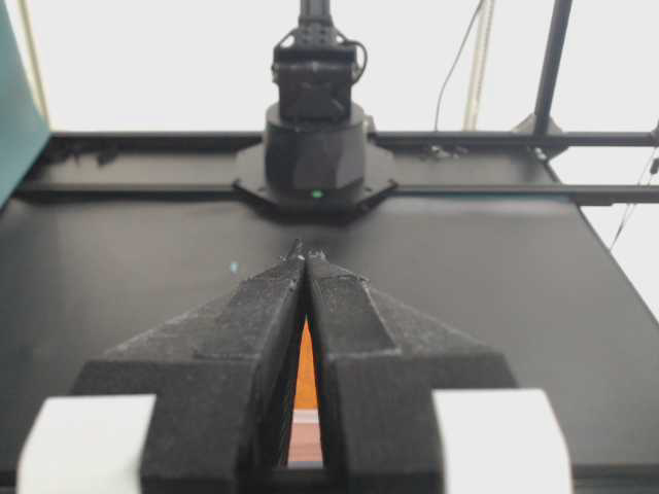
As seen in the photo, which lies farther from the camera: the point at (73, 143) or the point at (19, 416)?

the point at (73, 143)

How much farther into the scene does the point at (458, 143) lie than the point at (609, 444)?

about 0.849 m

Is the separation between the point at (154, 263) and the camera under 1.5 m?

yes

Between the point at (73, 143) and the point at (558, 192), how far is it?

about 0.648 m

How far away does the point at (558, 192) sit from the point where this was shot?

about 0.791 m

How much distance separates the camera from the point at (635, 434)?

about 0.090 m

